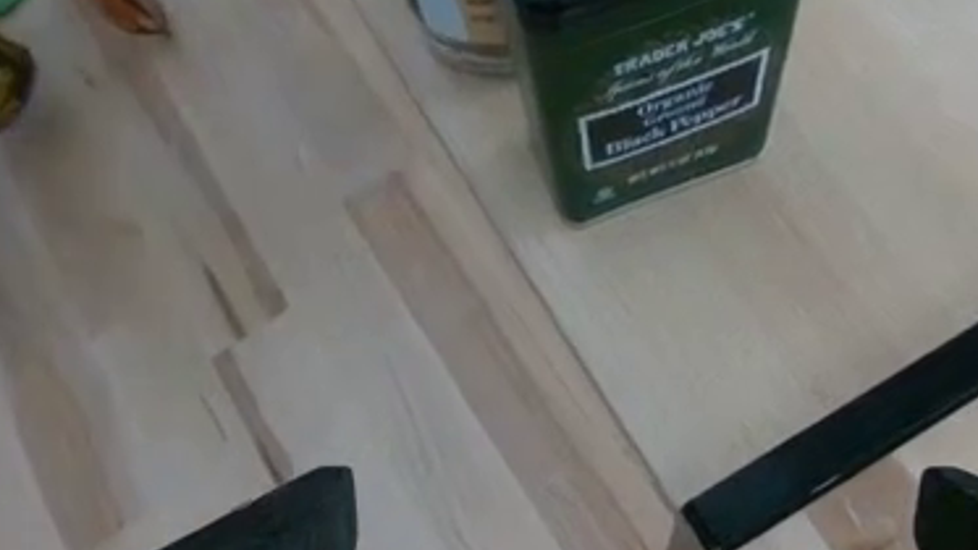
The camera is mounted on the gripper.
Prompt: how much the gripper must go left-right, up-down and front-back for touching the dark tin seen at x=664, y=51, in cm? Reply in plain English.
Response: 1.0 cm right, 5.4 cm up and 8.2 cm forward, gripper frame.

